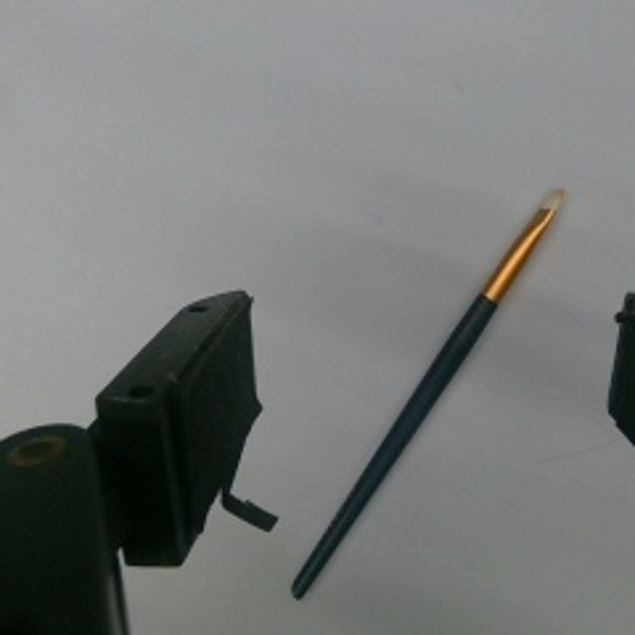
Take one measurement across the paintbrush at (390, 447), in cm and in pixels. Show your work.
Physical size: about 15.6 cm
Opposite edges: (292, 595), (561, 192)
Apparent size = sqrt((561 - 292)^2 + (595 - 192)^2) = 485 px
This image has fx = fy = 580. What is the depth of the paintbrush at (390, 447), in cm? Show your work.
Depth = focal length * physical size / apparent size = 580 * 15.6 / 485 = 18.7 cm
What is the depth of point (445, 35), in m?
0.202
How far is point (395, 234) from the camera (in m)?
0.193
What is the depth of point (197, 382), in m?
0.079
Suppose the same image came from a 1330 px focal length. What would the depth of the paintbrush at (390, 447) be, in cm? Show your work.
Depth = focal length * physical size / apparent size = 1330 * 15.6 / 485 = 42.8 cm
